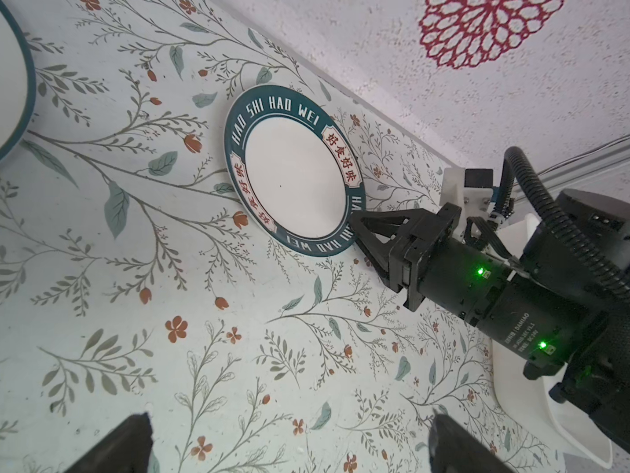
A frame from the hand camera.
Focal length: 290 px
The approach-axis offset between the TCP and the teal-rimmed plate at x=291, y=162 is 0.26 metres.
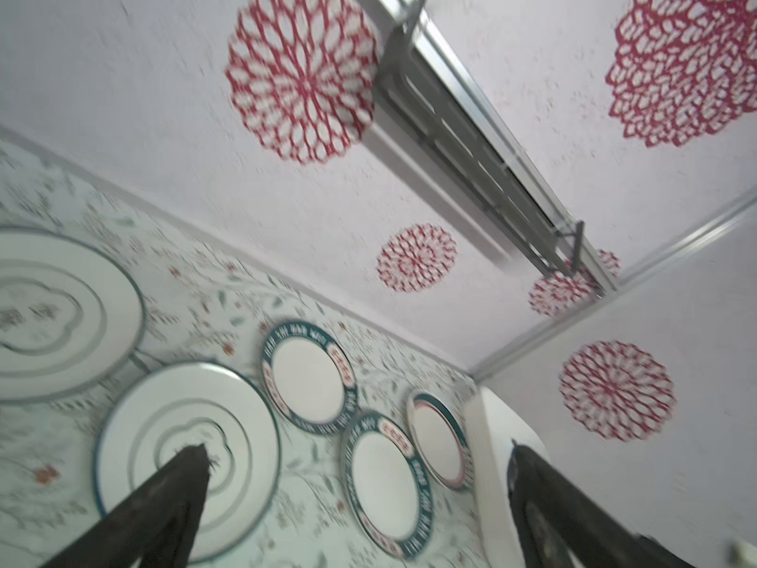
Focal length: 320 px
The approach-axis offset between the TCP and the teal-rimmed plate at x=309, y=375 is 0.31 metres.
